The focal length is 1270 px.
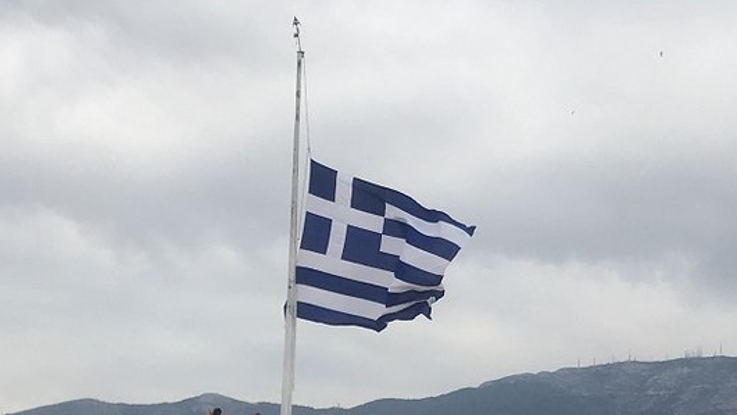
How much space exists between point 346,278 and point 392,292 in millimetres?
1262

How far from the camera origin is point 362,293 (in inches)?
985

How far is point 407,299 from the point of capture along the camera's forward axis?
2594cm

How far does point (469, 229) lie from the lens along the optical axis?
87.7 feet

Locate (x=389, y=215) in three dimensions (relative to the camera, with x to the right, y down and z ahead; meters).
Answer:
(0.42, 0.17, 25.62)

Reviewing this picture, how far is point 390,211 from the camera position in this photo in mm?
25618

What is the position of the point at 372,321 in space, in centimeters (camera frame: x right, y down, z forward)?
(8, 224, 2504)

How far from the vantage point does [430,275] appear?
26.1m

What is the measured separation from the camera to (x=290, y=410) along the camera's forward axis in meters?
23.8

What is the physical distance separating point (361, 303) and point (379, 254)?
108 centimetres

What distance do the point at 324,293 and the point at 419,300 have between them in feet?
7.85

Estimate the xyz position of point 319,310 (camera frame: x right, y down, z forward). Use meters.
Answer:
(-0.94, 1.99, 24.59)

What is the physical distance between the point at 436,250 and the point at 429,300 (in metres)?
1.04

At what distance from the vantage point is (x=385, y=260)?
25.4 meters

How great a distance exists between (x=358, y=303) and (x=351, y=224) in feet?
5.13

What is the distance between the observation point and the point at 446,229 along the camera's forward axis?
86.3 feet

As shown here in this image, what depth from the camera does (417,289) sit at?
26042mm

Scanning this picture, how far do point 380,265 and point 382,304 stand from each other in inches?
30.7
